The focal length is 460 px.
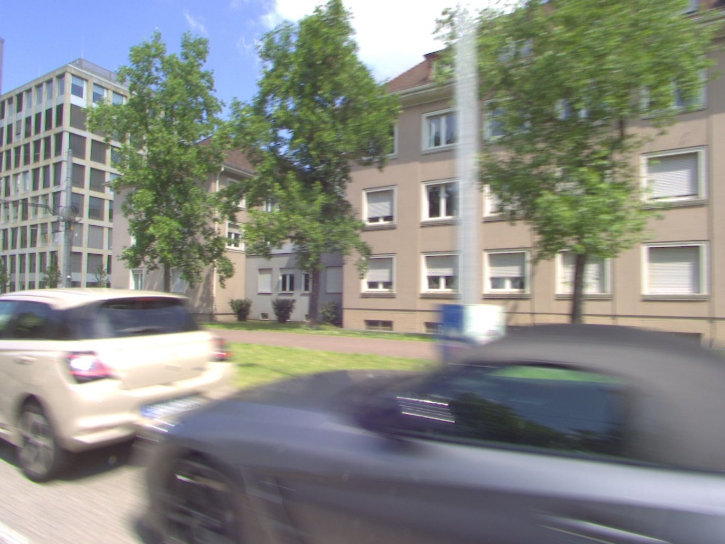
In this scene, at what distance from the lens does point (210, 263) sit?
87.7 ft

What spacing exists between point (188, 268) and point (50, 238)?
4647cm

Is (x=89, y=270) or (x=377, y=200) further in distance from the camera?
(x=89, y=270)

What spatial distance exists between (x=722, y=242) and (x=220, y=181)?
1061 inches

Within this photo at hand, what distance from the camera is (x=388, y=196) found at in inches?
1011

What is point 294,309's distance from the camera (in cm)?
3049

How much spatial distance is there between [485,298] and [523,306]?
1.79 m

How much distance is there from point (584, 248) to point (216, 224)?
927 inches

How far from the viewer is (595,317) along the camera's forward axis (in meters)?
20.1

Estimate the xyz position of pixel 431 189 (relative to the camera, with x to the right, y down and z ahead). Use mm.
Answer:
(4000, -4629, 27139)

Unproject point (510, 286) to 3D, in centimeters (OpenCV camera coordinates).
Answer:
(720, 70, 2270)

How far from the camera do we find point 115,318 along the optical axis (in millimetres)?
4928

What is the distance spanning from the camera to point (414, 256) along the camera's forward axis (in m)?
24.5

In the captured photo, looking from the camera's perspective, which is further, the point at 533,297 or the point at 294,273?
the point at 294,273

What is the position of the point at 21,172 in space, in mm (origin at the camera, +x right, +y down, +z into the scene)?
(-48519, -13653, 64615)

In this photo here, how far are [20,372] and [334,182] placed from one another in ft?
55.1

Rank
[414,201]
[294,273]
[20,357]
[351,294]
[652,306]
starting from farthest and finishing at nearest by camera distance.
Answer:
[294,273]
[351,294]
[414,201]
[652,306]
[20,357]

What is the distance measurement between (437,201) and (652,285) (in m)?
13.3

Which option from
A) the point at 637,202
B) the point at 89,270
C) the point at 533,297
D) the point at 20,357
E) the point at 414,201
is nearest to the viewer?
the point at 20,357

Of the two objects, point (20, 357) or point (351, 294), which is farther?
point (351, 294)

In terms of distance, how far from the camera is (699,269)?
60.9ft

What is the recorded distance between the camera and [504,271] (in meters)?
22.3

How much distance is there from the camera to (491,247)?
73.8 ft
